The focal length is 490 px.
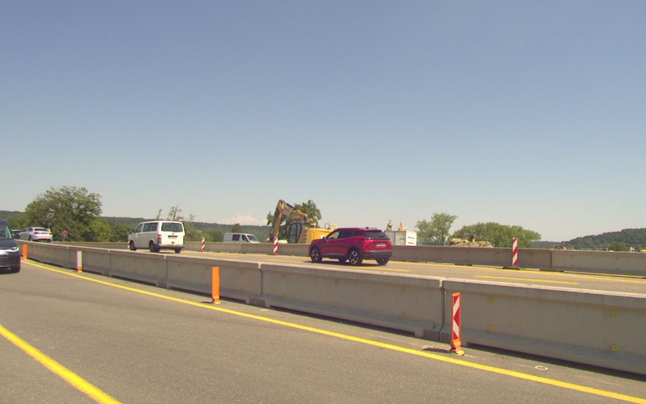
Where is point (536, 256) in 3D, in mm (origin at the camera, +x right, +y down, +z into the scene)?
(8052, 2019, 18060)

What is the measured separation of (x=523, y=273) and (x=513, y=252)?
4.94 ft

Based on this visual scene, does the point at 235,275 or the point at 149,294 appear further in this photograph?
the point at 149,294

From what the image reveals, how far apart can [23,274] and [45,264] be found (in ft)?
15.8

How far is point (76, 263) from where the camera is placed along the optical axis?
54.1 feet

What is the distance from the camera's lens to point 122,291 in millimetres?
11404

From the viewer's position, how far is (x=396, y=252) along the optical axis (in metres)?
19.0

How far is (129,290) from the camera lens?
1177cm

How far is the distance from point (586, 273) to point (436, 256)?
6611 millimetres

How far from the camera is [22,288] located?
12414mm

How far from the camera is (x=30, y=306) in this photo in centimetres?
944

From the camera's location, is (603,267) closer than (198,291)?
No

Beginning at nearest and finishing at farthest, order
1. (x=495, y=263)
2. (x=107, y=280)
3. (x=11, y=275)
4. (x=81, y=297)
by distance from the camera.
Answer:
(x=81, y=297) < (x=107, y=280) < (x=11, y=275) < (x=495, y=263)

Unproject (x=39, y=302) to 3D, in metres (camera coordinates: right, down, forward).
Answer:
(-5.74, 1.98, 9.97)

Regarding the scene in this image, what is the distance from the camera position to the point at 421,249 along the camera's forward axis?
22725 mm

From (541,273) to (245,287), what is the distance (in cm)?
1210

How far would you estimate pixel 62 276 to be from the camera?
50.9 ft

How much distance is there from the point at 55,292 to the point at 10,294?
0.88 m

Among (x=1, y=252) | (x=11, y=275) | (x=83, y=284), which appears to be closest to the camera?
(x=83, y=284)

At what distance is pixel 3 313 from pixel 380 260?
41.6 feet

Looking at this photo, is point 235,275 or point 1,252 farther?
point 1,252

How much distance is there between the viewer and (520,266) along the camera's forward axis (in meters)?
18.5

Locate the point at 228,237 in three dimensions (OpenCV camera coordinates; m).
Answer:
(-11.77, 4.27, 60.72)
